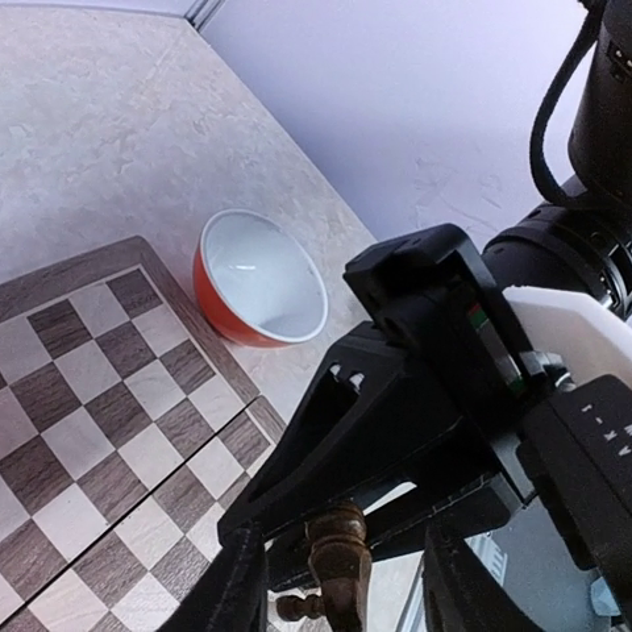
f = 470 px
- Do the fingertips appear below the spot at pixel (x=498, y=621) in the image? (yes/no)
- No.
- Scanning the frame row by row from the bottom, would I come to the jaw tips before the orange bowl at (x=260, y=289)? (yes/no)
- Yes.
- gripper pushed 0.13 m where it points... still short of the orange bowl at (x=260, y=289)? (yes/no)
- yes
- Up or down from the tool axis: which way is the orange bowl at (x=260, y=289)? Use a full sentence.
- In the end effector's frame, pointing straight at the orange bowl at (x=260, y=289) requires the gripper to move down.
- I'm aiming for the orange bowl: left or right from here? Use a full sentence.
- To line up with the orange bowl, the gripper must shift left.
